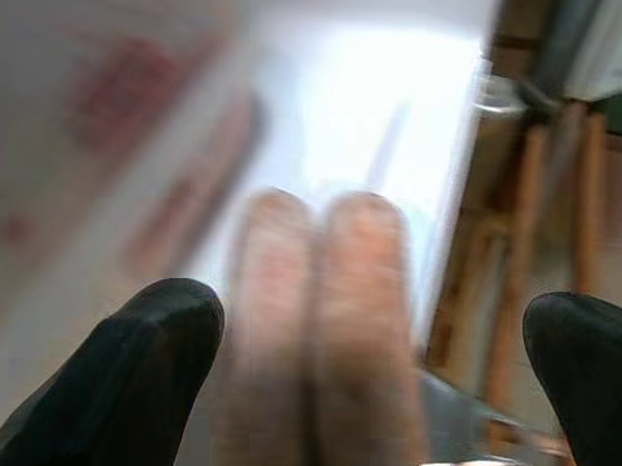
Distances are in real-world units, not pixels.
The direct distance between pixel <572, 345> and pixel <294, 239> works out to 7 cm.
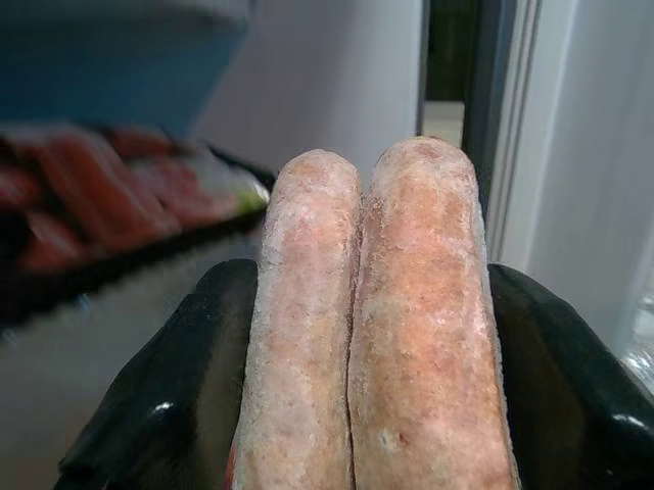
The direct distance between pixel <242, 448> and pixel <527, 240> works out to 23 cm.
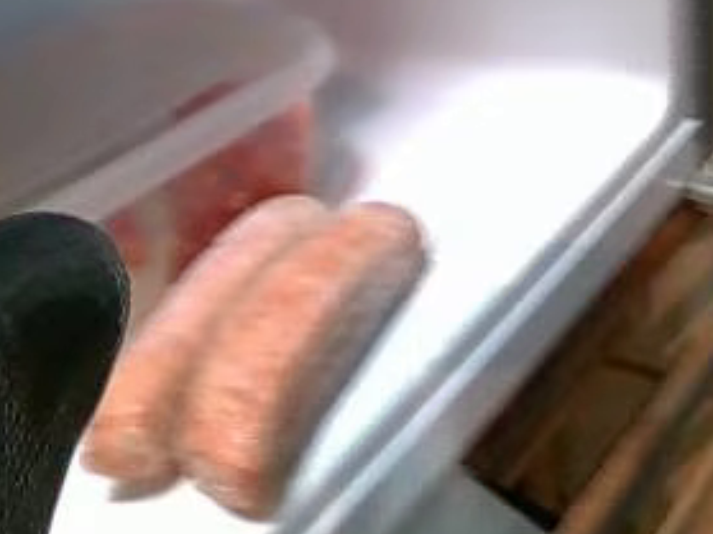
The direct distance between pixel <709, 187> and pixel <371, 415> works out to 19 cm.
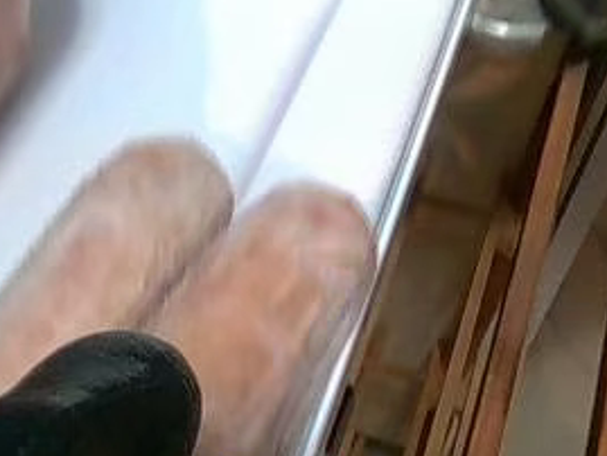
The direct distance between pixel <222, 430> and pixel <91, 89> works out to 12 cm.
